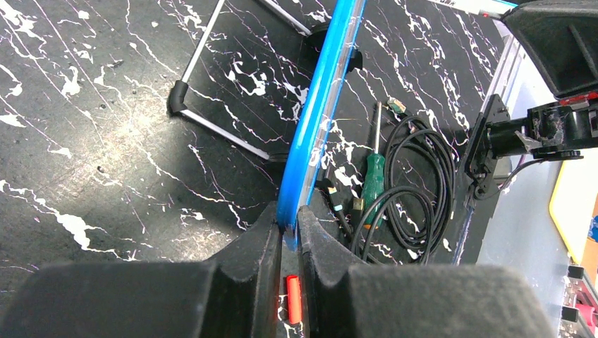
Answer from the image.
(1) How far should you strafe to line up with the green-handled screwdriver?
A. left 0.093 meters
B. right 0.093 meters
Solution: B. right 0.093 meters
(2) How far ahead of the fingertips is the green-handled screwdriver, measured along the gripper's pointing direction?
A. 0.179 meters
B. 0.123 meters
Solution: B. 0.123 meters
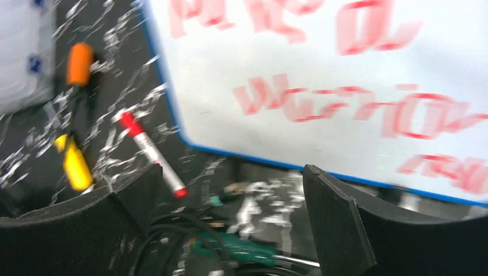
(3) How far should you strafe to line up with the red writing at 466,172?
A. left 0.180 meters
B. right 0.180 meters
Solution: B. right 0.180 meters
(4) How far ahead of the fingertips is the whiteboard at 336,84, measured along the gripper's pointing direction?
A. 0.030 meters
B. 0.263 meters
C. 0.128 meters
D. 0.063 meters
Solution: D. 0.063 meters
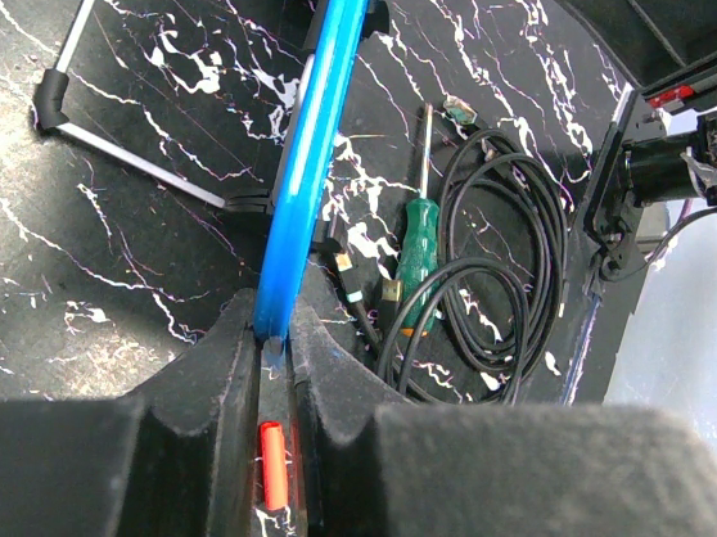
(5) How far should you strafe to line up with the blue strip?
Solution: right 0.012 meters
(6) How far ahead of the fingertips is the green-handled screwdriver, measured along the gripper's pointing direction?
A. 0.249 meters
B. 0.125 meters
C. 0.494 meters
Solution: B. 0.125 meters
